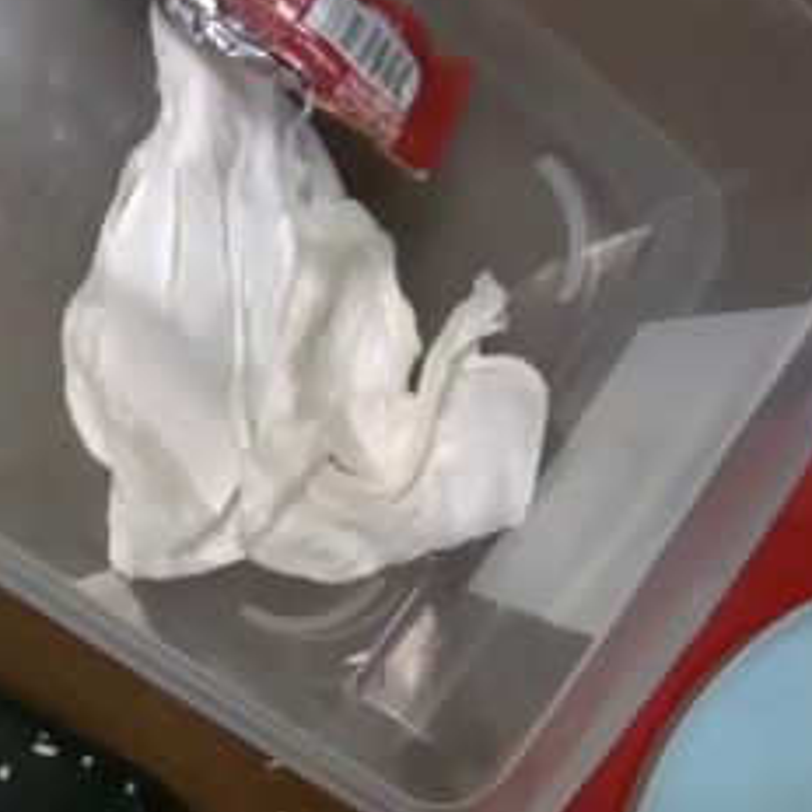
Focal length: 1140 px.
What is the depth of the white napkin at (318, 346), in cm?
27.8
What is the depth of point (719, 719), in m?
0.322
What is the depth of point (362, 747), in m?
0.304
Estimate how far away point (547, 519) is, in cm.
26.9
